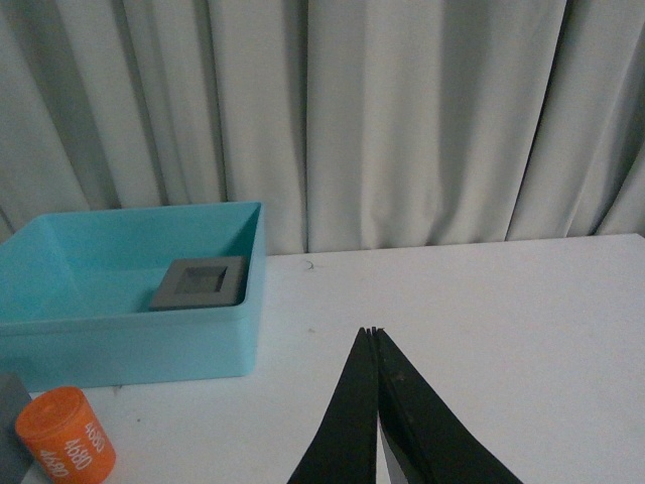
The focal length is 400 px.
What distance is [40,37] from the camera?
0.477 metres

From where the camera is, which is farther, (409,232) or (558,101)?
(409,232)

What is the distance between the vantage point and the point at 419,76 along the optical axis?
50.8 cm

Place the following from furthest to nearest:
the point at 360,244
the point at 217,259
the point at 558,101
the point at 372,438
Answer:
the point at 360,244, the point at 558,101, the point at 217,259, the point at 372,438

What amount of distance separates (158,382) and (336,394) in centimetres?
41.6

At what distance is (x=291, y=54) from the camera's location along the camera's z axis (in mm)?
486

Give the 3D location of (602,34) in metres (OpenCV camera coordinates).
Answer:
(0.329, -0.250, 0.469)

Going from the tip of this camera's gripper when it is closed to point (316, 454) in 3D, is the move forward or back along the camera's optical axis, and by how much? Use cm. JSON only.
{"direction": "back", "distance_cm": 3.8}

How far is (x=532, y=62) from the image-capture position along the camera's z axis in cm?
47.9

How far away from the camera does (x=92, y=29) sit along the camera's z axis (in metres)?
0.444

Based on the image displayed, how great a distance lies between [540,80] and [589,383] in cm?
35.7

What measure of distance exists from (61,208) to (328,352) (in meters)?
0.439

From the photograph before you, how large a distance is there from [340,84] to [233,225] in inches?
9.69

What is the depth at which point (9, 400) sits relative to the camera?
1.098 ft

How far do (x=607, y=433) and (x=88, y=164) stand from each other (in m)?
0.686

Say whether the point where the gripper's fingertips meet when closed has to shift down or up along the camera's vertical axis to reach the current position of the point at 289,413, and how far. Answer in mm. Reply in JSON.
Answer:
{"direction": "down", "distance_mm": 141}

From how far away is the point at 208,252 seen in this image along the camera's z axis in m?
0.606

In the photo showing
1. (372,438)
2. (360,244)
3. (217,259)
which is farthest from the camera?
(360,244)

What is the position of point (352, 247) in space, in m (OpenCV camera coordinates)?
(0.047, 0.001, 0.645)

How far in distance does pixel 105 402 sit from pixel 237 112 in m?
0.362

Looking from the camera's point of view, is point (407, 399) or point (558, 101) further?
point (558, 101)

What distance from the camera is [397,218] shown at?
62.9 centimetres

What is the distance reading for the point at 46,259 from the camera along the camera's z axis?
0.564m

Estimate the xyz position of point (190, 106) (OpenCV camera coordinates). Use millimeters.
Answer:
(-164, -174, 495)

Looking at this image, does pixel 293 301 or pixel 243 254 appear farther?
pixel 243 254

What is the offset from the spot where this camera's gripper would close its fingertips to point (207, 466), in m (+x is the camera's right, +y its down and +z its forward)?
(-0.110, 0.170, 0.249)

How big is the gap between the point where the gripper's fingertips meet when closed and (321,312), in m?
0.426
